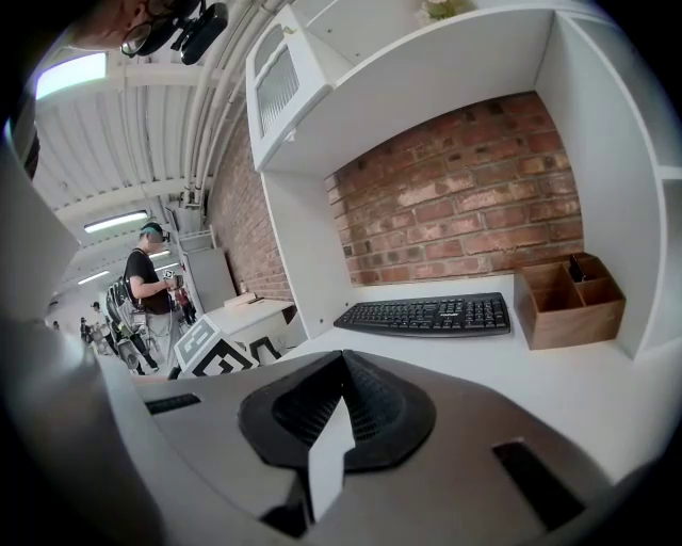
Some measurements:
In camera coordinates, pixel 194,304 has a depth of 165.7 cm.
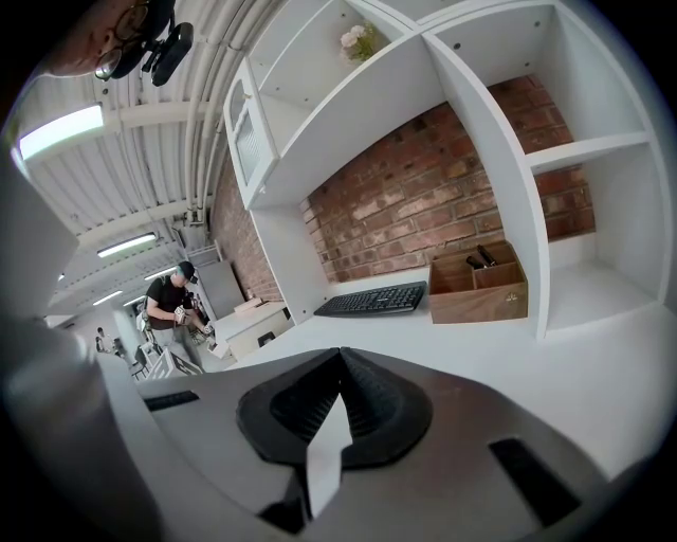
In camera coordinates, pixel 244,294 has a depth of 237.7 cm.
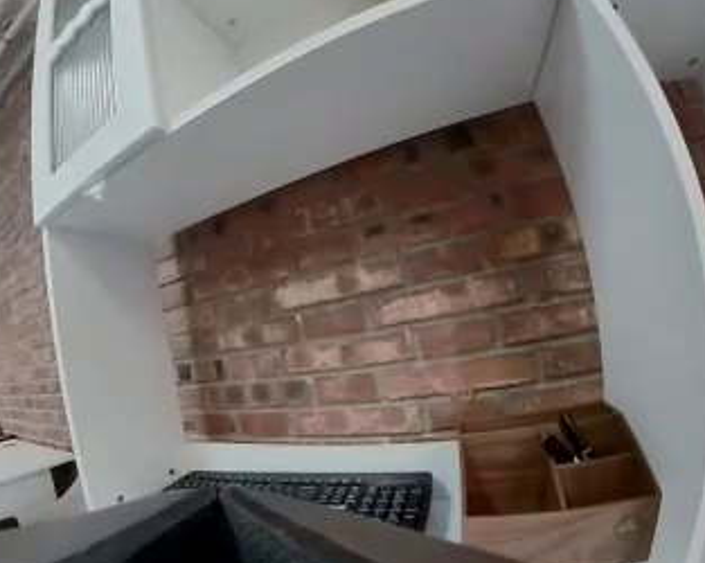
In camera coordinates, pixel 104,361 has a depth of 44.1 cm.
